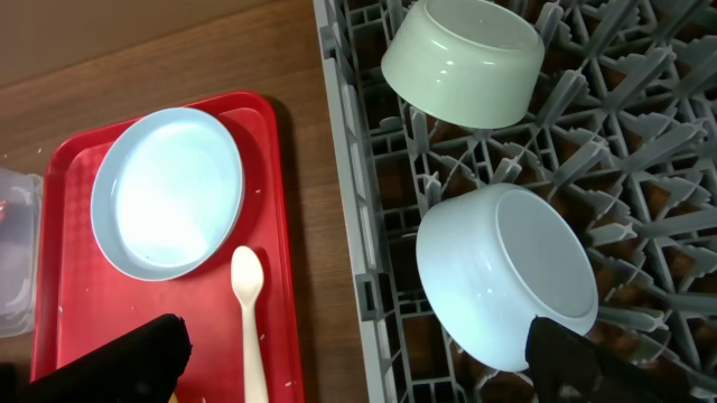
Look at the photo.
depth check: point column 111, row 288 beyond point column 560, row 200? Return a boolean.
True
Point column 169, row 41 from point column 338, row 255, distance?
34.6 centimeters.
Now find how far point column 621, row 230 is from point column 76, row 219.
52.6 centimeters.
